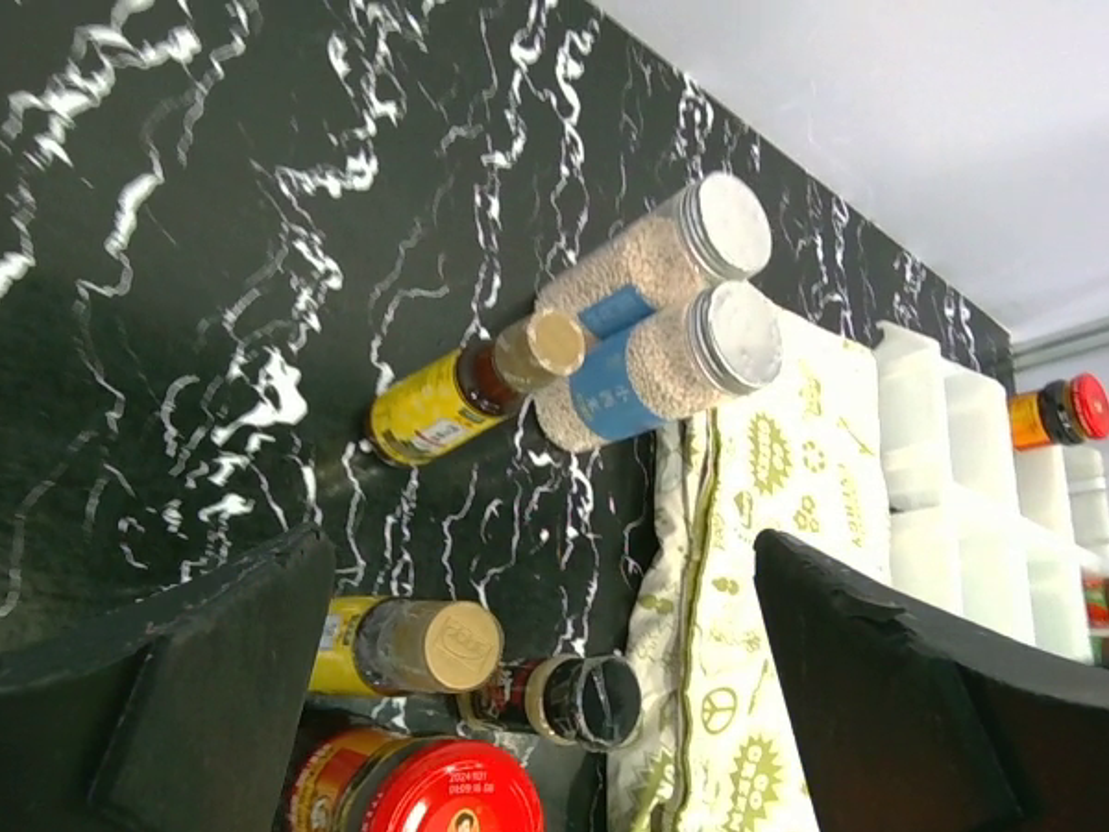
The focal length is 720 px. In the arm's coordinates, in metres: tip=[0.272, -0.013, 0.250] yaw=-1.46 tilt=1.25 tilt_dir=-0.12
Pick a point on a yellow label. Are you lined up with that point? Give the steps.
Yellow label: pixel (420, 420)
Where the gripper would land, going straight down: (257, 615)
Error right in the image ≈ 0.047 m
Error up in the image ≈ 0.089 m
Image right, in the arm's axes = (cos(yaw), sin(yaw)) = (cos(-1.46), sin(-1.46)) = (0.111, -0.994)
Image up, in the arm's axes = (-sin(yaw), cos(yaw)) = (0.994, 0.111)
Move = error right × image right + error up × image up = 0.047 × (0.111, -0.994) + 0.089 × (0.994, 0.111) = (0.094, -0.037) m
Target = tip + move = (0.272, -0.013) + (0.094, -0.037) = (0.366, -0.050) m
Distance to move = √(0.094² + (-0.037)²) = 0.101 m
Lined up (within 0.02 m)? 0.101 ≥ 0.02, so no
